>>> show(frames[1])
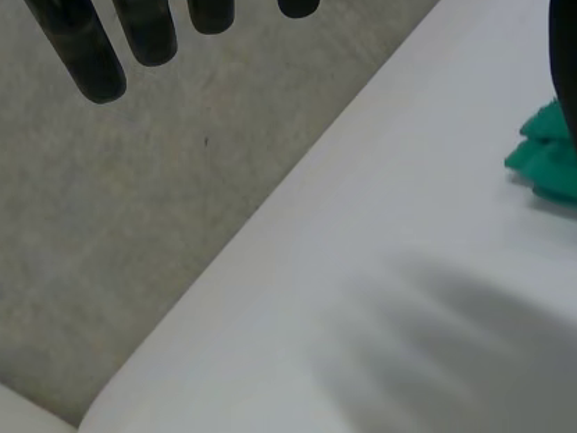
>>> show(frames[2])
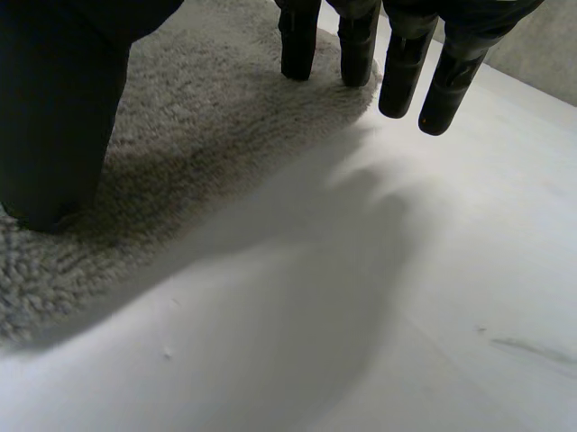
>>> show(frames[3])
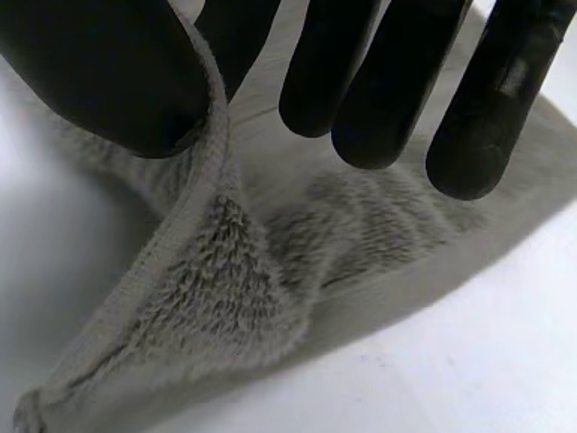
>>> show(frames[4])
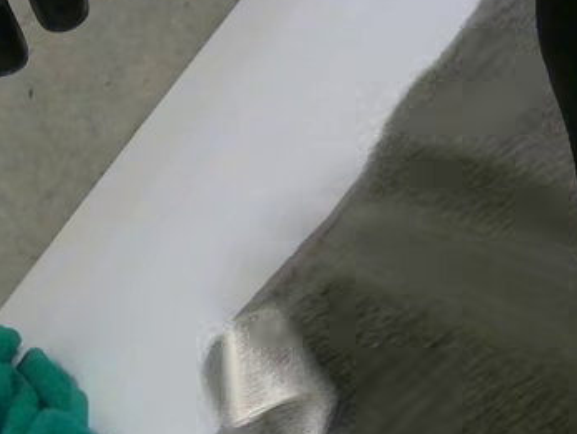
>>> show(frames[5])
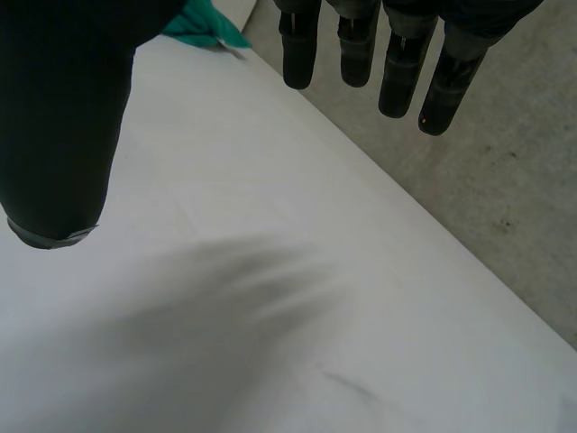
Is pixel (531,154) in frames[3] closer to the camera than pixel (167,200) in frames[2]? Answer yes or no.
No.
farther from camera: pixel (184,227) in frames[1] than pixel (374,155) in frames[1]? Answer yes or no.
Yes.
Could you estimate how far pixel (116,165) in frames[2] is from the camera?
Approximately 14.6 cm.
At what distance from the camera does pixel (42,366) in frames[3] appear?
Approximately 15.0 cm.
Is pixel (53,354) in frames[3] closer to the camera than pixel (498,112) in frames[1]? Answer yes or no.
Yes.
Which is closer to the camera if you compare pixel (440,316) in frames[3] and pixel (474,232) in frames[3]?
Pixel (440,316) in frames[3].
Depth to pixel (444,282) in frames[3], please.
Approximately 24.6 cm.
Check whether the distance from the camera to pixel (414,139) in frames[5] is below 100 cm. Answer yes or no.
Yes.
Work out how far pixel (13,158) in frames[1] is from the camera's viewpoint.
Approximately 59.4 cm.
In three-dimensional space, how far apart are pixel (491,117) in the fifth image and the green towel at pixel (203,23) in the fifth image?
Approximately 52.1 cm.
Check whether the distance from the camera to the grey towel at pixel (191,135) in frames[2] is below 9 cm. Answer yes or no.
No.
